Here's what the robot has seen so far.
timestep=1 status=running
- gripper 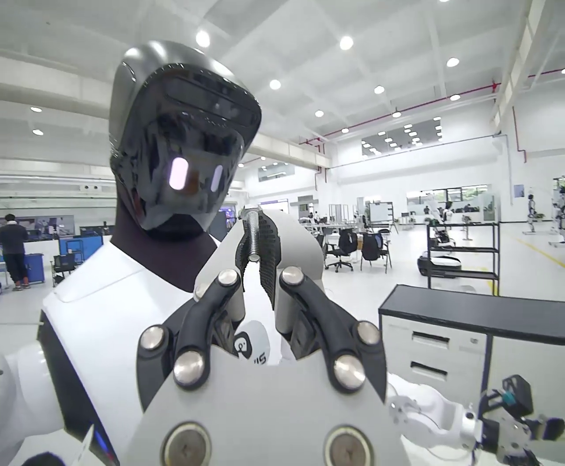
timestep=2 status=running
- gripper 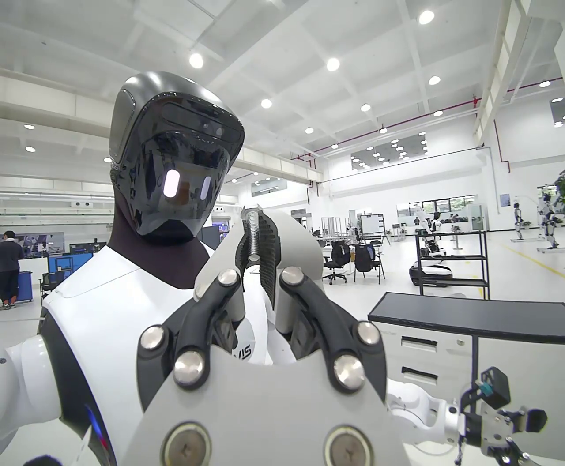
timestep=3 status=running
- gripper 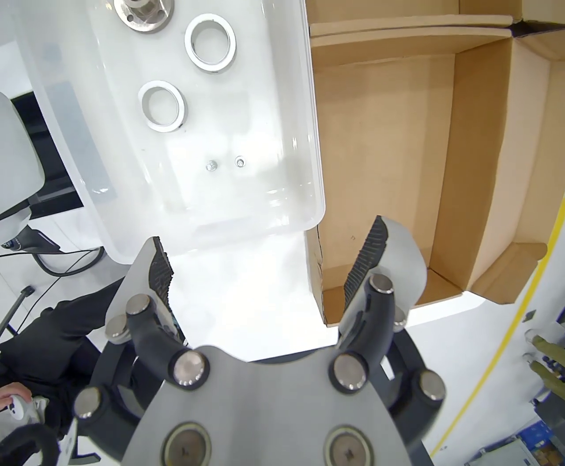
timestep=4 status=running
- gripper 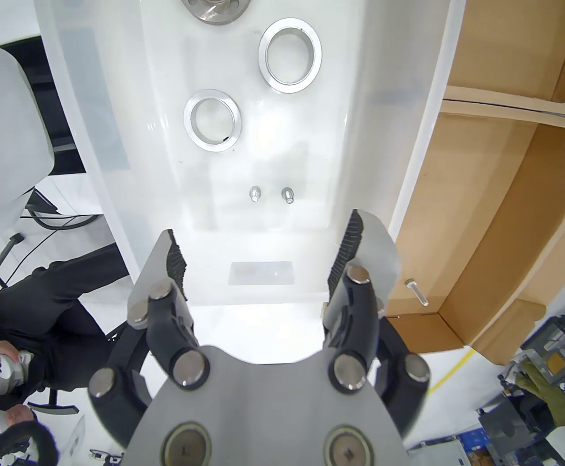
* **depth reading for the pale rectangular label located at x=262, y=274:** 0.7 feet
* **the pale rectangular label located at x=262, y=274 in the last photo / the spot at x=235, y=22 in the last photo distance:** 0.7 feet
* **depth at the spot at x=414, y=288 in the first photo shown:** 3.5 feet
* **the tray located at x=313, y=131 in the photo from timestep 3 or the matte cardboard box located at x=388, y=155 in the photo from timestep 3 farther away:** the matte cardboard box
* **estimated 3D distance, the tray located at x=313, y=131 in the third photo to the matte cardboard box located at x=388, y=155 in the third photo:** 0.5 feet
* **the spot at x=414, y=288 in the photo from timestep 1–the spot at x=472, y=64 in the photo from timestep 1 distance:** 18.3 feet
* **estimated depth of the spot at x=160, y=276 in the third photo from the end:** 0.9 feet
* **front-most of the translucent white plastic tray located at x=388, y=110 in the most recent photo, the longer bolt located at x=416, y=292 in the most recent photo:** the translucent white plastic tray
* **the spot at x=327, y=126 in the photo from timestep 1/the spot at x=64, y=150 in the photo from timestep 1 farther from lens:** the spot at x=327, y=126 in the photo from timestep 1
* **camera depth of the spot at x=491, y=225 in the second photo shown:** 16.1 feet
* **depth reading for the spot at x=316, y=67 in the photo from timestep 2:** 12.2 feet
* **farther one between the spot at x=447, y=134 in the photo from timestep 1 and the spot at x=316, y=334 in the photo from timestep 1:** the spot at x=447, y=134 in the photo from timestep 1
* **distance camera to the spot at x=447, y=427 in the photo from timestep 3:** 7.8 feet
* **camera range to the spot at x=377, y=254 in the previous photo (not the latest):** 0.3 feet
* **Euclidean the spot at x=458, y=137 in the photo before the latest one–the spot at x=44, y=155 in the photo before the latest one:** 2.9 feet
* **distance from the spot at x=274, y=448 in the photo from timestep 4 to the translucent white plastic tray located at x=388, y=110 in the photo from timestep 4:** 0.6 feet
